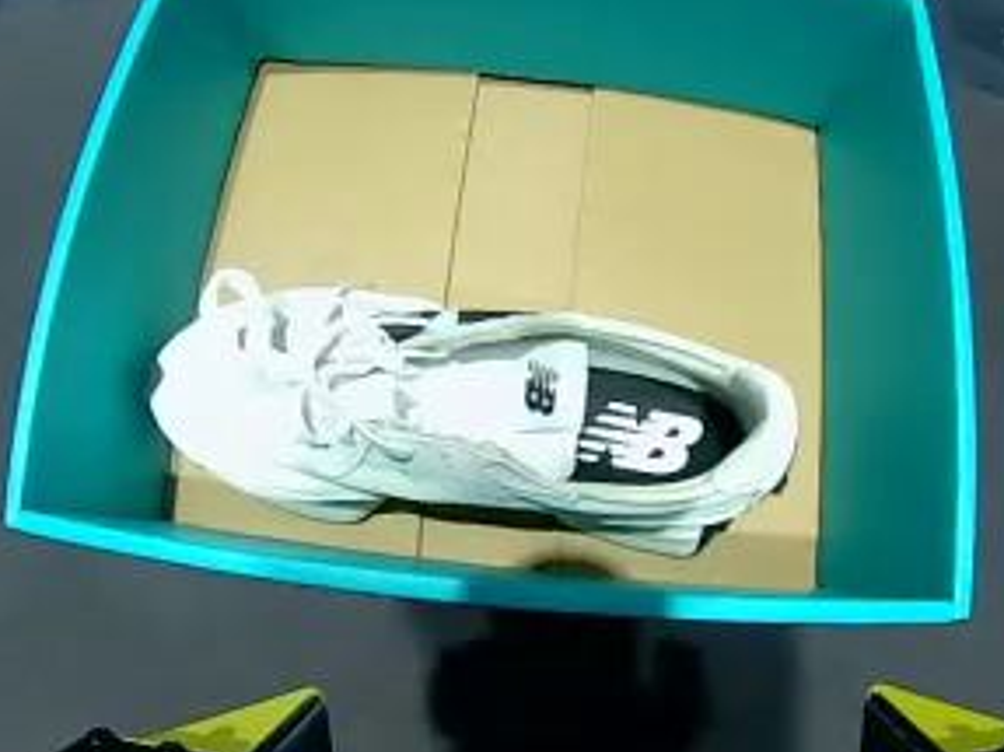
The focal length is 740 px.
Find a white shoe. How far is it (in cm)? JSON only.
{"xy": [460, 424], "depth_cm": 27.9}
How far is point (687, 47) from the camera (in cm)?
36.4
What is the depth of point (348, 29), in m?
0.358
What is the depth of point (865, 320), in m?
0.356
